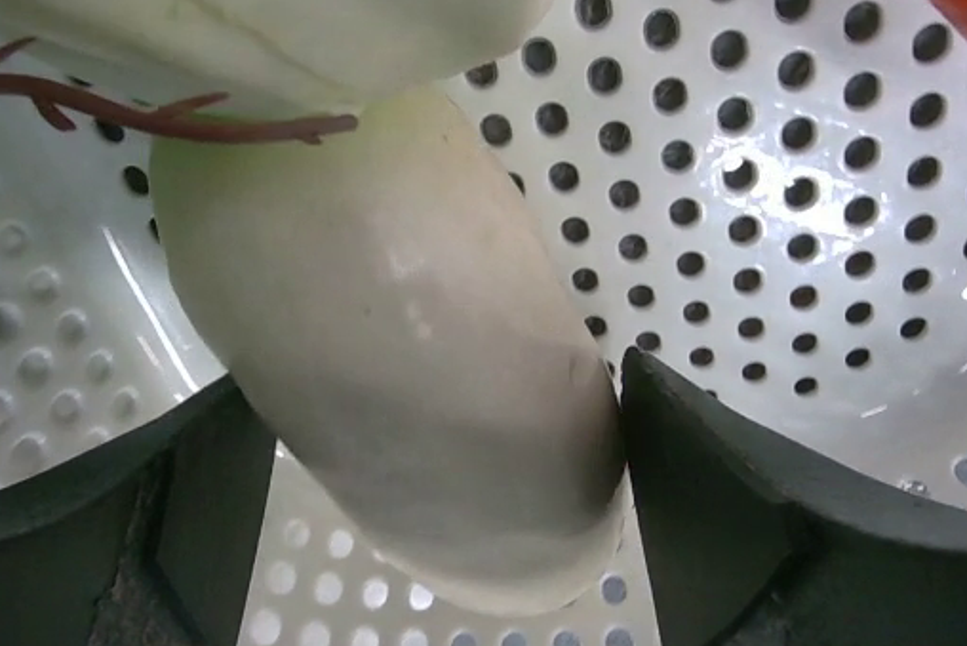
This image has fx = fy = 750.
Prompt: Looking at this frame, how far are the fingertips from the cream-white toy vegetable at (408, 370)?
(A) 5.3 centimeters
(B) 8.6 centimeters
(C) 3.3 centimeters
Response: A

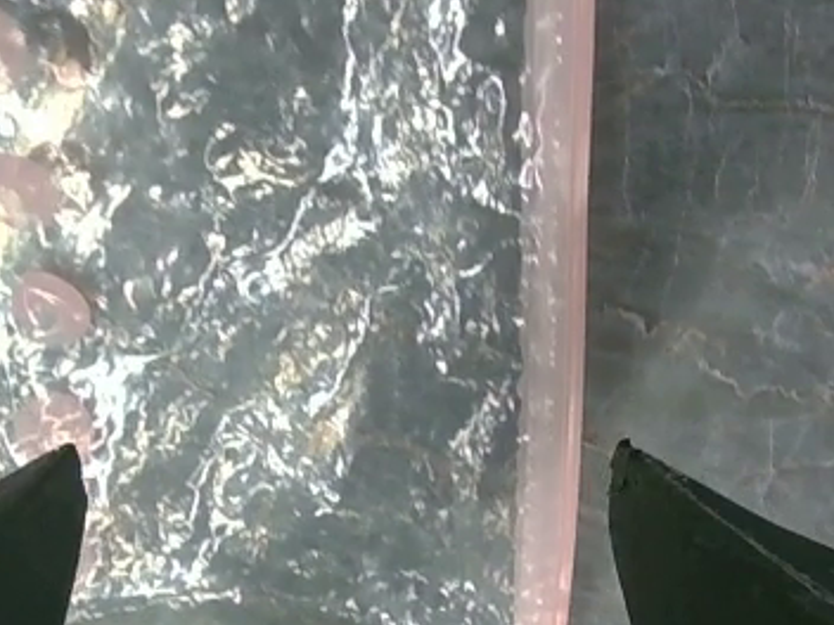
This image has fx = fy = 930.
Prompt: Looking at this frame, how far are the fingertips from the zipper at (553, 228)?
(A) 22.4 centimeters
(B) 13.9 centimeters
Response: B

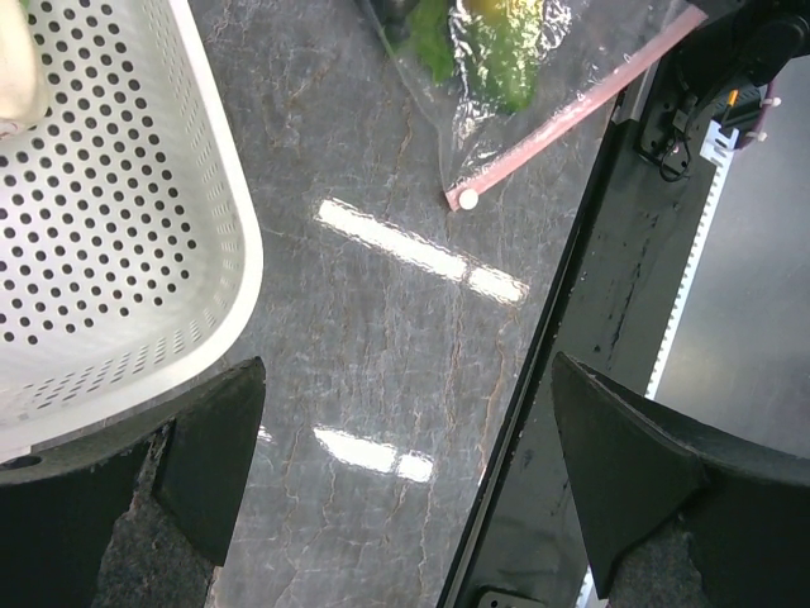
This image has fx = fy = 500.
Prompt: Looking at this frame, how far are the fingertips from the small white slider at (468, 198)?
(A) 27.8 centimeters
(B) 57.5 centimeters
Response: A

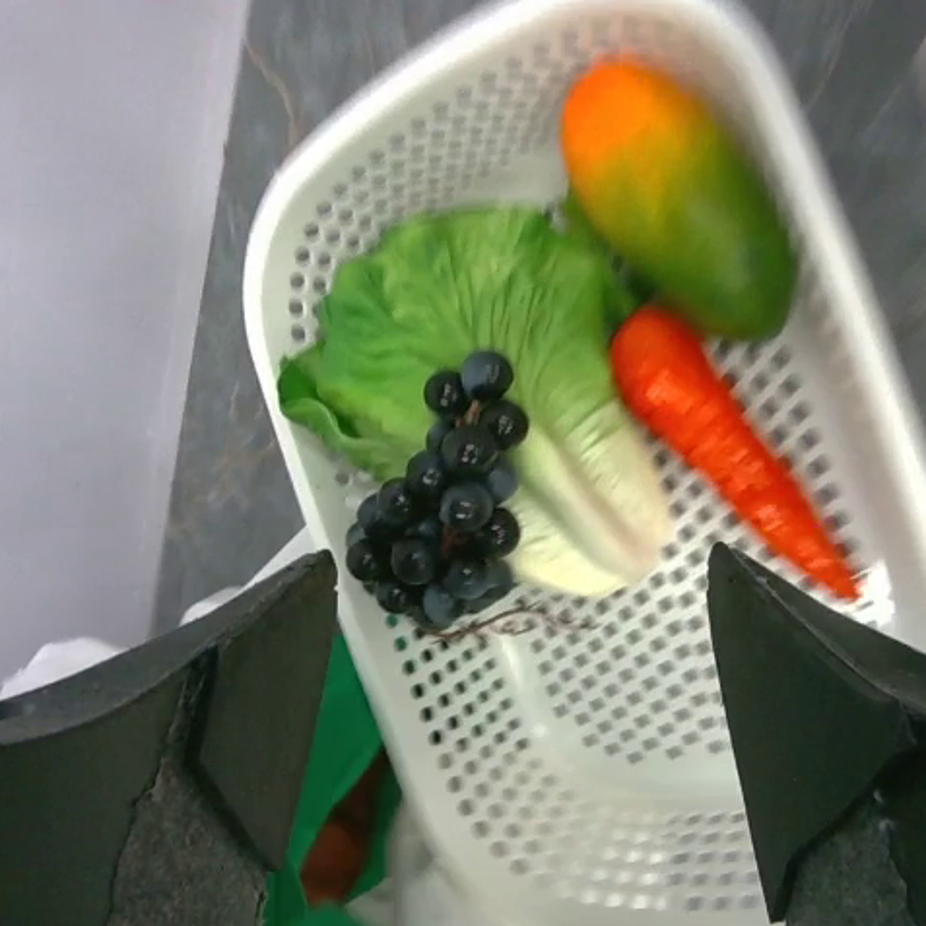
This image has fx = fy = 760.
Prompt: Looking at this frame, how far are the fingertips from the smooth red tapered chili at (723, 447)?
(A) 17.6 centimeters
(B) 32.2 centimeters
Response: A

